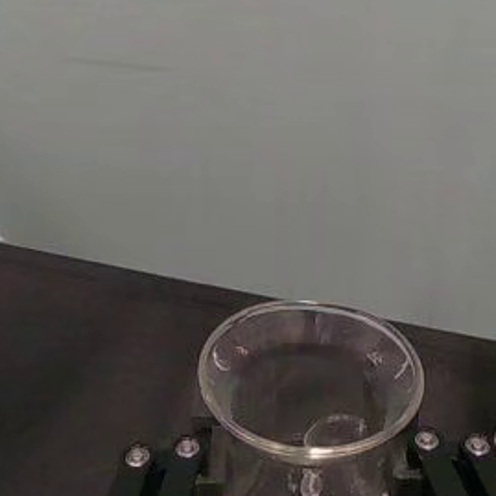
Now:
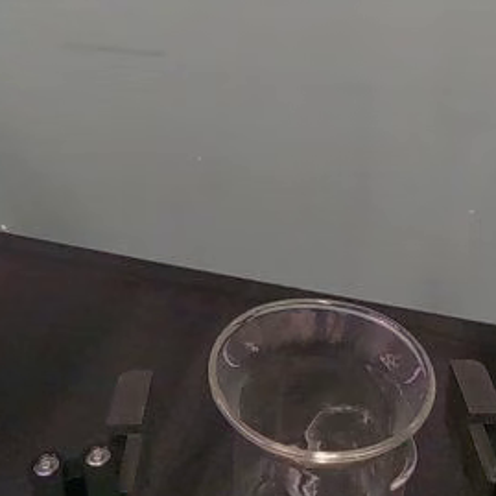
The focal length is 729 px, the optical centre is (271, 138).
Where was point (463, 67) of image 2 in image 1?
[459, 85]
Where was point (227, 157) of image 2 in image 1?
[225, 172]
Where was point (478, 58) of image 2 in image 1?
[474, 76]
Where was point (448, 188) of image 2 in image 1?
[444, 205]
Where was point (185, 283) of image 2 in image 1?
[185, 295]
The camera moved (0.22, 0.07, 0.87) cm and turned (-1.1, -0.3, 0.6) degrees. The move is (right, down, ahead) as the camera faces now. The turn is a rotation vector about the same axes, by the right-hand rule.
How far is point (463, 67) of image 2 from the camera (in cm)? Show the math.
In image 1: (459, 85)
Lens distortion: small
Corrected for the turn = (459, 85) rotated by (1.1, 0.3, -0.6) degrees = (463, 69)
Disparity in y = 69 − 67 = 2 px, too small to triangulate
Depth by eye ≈ 69.1 cm
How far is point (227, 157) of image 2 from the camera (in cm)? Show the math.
In image 1: (225, 172)
Lens distortion: small
Corrected for the turn = (225, 172) rotated by (1.1, 0.3, -0.6) degrees = (229, 158)
Disparity in x = 229 − 227 = 2 px, too small to triangulate
Depth by eye ≈ 81.4 cm
